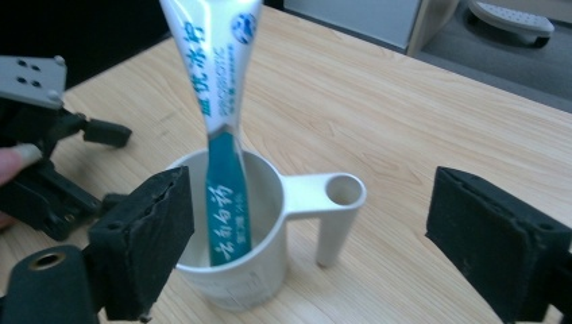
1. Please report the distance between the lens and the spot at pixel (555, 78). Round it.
Approx. 124 cm.
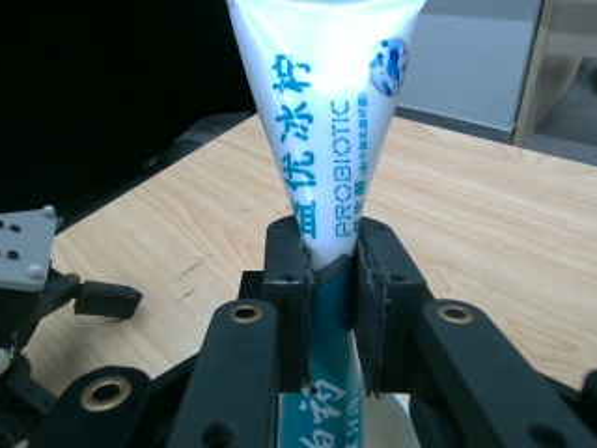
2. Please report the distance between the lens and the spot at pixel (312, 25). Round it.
Approx. 8 cm.
